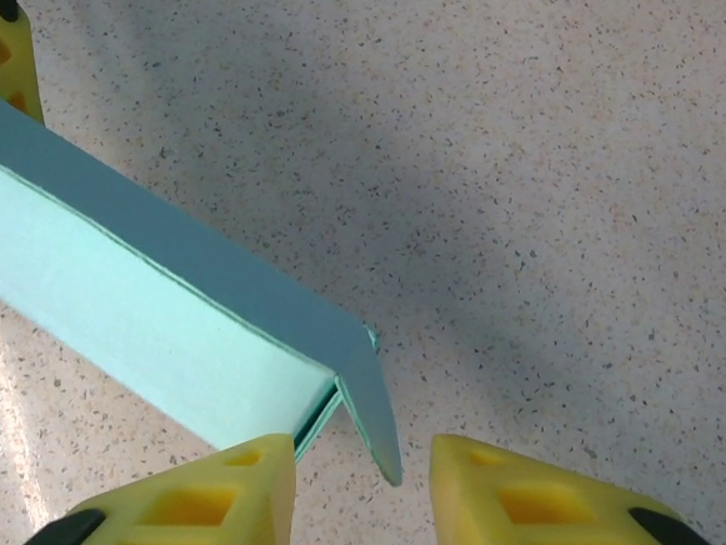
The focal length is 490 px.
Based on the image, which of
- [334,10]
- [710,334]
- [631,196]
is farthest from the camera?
[334,10]

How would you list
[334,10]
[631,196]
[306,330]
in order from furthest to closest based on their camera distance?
[334,10], [631,196], [306,330]

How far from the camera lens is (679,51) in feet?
1.10

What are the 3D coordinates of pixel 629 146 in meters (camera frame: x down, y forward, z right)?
(-0.079, 0.309, 0.167)

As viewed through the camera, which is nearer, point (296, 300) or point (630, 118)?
point (296, 300)

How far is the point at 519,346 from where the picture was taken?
264 mm

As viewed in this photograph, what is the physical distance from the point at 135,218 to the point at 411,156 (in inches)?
8.23

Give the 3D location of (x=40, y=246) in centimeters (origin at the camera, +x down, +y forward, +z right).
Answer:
(-0.6, 10.9, -7.3)

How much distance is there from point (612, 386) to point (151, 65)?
32.9 centimetres

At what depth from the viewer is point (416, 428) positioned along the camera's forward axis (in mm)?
247

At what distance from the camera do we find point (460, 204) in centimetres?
28.7

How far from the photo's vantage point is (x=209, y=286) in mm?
104

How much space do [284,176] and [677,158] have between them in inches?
9.68

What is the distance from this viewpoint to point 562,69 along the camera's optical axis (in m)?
0.32

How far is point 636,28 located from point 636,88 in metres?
0.05

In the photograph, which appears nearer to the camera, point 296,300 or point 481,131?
point 296,300

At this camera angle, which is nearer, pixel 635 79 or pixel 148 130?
pixel 148 130

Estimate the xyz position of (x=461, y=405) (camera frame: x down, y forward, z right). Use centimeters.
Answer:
(6.9, 25.2, 5.1)

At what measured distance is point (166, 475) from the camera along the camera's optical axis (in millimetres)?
73

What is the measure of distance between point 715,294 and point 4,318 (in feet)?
1.28

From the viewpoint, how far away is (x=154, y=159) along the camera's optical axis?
28.2 centimetres

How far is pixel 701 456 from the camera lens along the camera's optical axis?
25.2 centimetres

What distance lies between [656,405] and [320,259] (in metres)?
0.20
